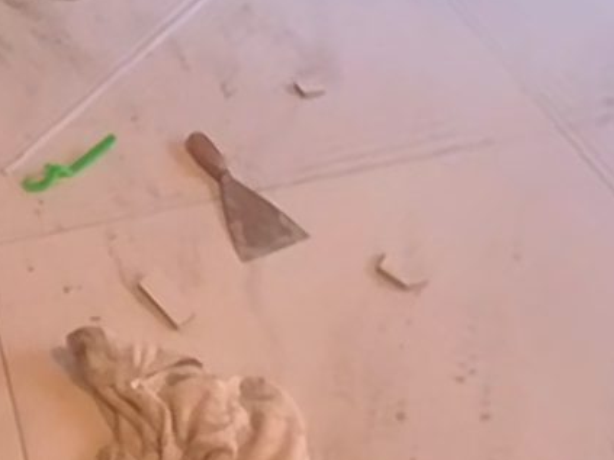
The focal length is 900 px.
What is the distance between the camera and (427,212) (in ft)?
3.689

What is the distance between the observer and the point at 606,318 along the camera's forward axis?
1047 millimetres

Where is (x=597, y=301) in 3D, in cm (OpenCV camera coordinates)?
(30.4, 7.9, 105.7)

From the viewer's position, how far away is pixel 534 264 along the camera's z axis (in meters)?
1.081

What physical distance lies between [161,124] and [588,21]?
0.631 metres

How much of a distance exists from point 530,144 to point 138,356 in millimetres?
585

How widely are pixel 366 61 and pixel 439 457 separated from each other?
0.589 metres

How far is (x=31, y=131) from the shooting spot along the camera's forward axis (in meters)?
1.135

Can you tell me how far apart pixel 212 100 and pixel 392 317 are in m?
0.400

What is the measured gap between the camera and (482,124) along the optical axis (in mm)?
1225

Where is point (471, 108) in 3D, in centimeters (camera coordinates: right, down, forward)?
(20.4, -15.8, 124.6)

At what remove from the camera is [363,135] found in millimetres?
1206

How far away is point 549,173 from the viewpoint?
1.171 m

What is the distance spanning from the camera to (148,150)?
1138mm

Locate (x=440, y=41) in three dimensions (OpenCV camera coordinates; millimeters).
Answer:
(178, -265, 1343)

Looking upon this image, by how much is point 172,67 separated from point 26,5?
0.874ft

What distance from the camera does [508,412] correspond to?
97.0cm

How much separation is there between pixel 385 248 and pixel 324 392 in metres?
0.212
